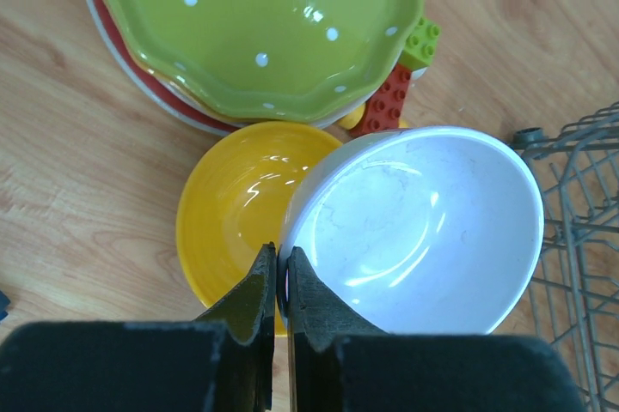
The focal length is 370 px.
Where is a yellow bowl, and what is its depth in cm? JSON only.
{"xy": [234, 206], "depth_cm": 21.8}
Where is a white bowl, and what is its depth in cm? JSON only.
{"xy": [423, 223], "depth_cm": 17.4}
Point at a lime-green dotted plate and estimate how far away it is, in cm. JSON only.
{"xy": [260, 51], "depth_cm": 21.3}
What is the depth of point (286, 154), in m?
0.221
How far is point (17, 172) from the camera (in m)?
0.224
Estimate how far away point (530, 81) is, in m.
0.404
